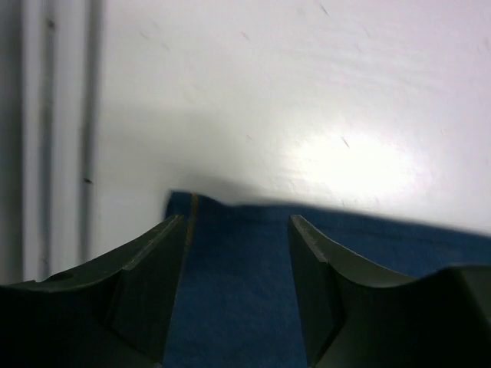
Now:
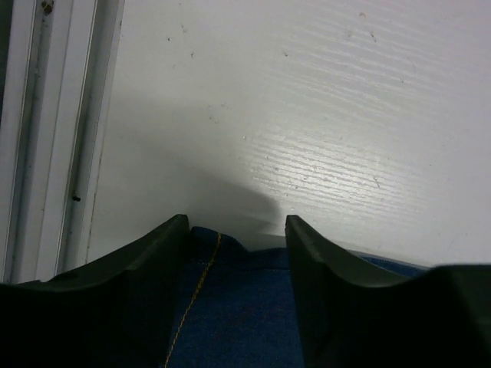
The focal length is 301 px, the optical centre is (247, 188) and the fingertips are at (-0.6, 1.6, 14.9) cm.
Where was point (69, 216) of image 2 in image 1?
[84, 195]
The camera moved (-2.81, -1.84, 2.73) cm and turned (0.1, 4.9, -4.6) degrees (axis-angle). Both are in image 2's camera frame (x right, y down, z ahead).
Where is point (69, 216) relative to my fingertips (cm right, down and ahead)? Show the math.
In image 1: (84, 195)
Lens distortion: small
Without the rotation = (84, 195) rotated by (-0.1, -4.9, 4.6) degrees = (49, 181)
Disparity in y = 181 − 216 = -35 px
Pixels from centre = 181 − 188 = -7 px
Depth = (focal length × move down − pixels from centre × move ahead) ÷ disparity = (301 × (-1.84) − (-7) × 2.73) ÷ (-35) = (-553.84 − (-19.11)) ÷ (-35) = -534.73 ÷ (-35) = 15.3 cm
Right of the camera ≈ -9.2 cm
Down from the camera ≈ 1.5 cm
Offset = (right, down, depth) − fingertips = (-9.2, 1.5, 15.3) − (-0.6, 1.6, 14.9) = (-8.6, -0.1, 0.4) cm
Between the fingers? no
